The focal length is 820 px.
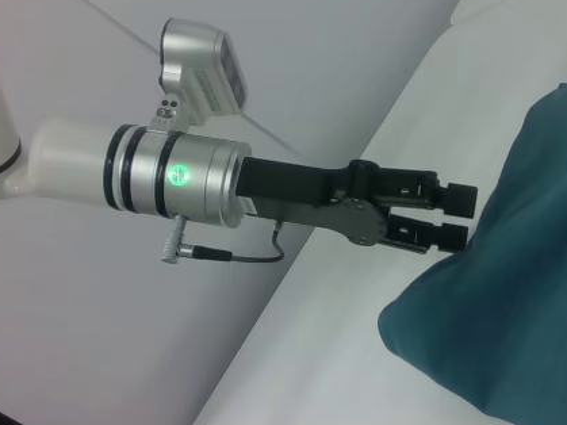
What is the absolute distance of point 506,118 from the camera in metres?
0.612

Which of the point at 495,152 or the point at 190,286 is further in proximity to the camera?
the point at 190,286

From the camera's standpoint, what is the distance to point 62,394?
2.779 ft

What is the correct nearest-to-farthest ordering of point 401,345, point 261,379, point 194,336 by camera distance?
1. point 401,345
2. point 261,379
3. point 194,336

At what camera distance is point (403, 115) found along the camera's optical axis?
849 millimetres

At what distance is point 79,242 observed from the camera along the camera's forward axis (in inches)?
34.17

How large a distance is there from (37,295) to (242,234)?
221mm

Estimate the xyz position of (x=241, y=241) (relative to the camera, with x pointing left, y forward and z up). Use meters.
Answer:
(0.047, 0.920, -0.033)

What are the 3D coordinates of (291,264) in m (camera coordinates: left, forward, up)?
(-0.009, 0.931, -0.059)

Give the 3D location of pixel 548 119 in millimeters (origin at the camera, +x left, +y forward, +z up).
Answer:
(-170, 517, 59)

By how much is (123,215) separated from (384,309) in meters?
0.392

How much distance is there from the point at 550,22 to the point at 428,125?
6.03 inches

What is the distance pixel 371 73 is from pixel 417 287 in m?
0.462

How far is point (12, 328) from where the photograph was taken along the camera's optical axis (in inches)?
33.16

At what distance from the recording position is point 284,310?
80.6cm

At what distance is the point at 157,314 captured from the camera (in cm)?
88.3

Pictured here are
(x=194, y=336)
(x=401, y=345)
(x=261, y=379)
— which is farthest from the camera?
(x=194, y=336)

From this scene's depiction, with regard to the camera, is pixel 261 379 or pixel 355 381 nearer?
pixel 355 381

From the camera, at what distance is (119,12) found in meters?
0.887

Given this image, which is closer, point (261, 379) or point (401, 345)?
point (401, 345)

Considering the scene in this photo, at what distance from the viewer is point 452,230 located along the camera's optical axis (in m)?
0.532

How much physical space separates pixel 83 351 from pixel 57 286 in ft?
0.234

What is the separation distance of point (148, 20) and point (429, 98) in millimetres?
317
